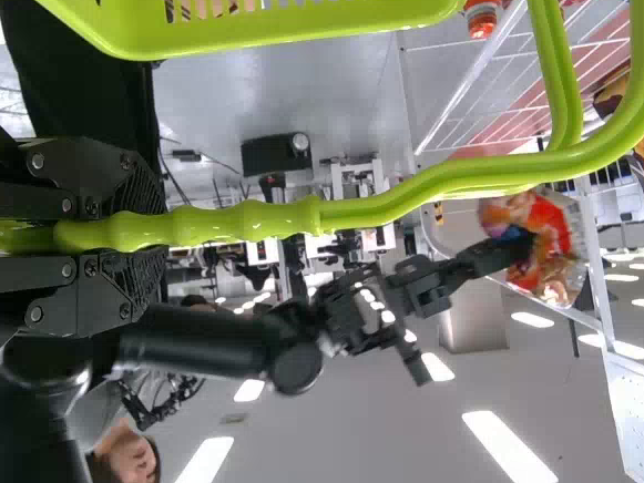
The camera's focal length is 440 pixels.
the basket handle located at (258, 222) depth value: 145 millimeters
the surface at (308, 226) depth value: 146 millimeters
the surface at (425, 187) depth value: 148 millimeters
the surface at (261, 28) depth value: 299 millimeters
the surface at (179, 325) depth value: 491 millimeters
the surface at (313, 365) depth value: 509 millimeters
